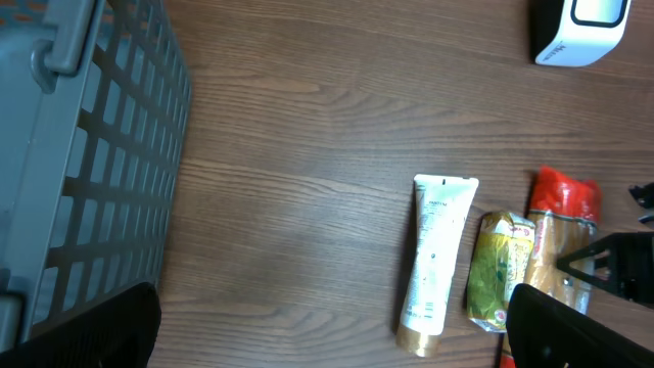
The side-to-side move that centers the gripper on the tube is 13.8 centimeters right.
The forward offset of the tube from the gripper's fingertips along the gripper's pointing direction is 28.2 centimeters.
